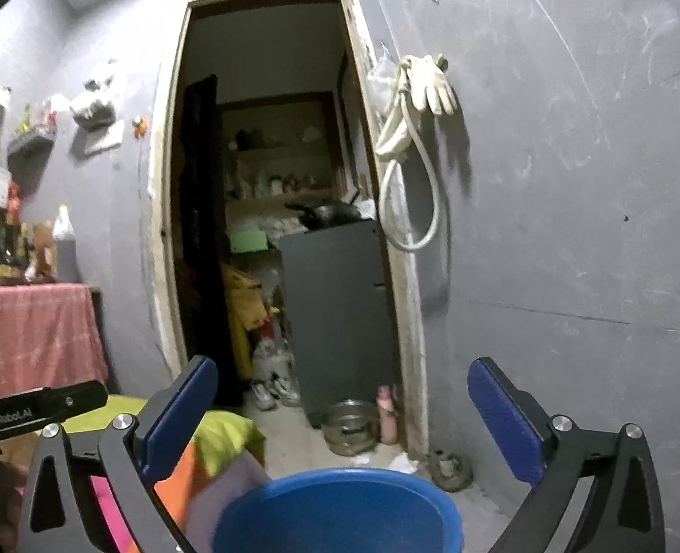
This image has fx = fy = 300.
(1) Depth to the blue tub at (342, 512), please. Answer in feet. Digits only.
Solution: 1.1
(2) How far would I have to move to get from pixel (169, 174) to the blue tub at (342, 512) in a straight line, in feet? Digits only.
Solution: 3.2
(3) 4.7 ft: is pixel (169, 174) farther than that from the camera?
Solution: No.
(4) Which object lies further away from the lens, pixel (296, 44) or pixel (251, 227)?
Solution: pixel (251, 227)
